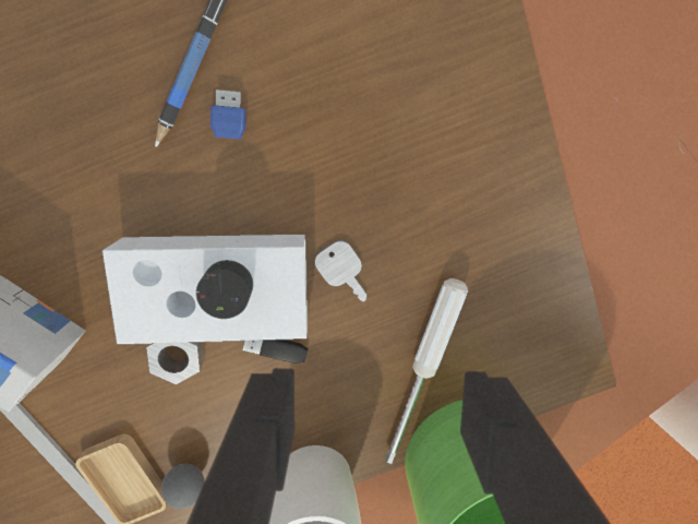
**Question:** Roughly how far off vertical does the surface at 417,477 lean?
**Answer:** 1 degree.

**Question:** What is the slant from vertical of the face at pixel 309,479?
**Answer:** 3 degrees.

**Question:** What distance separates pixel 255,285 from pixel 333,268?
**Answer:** 5.5 centimetres.

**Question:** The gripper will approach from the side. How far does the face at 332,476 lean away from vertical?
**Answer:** 3 degrees.

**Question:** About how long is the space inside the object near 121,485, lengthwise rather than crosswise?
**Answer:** 6.1 centimetres.

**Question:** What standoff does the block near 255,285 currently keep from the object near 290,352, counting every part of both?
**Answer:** 0.8 centimetres.

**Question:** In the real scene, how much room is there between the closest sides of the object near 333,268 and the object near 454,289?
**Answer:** 4.6 centimetres.

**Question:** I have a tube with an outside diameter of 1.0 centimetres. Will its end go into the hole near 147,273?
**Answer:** Yes.

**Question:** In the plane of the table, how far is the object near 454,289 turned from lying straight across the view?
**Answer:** 73 degrees.

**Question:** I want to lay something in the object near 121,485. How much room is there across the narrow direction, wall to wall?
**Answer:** 3.5 centimetres.

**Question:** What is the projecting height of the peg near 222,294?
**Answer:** 1.8 centimetres.

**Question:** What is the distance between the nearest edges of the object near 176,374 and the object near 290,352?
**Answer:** 2.7 centimetres.

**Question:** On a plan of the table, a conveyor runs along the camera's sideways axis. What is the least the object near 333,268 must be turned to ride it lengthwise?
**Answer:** 56 degrees.

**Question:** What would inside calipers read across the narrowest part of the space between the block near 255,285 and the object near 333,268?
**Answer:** 0.6 centimetres.

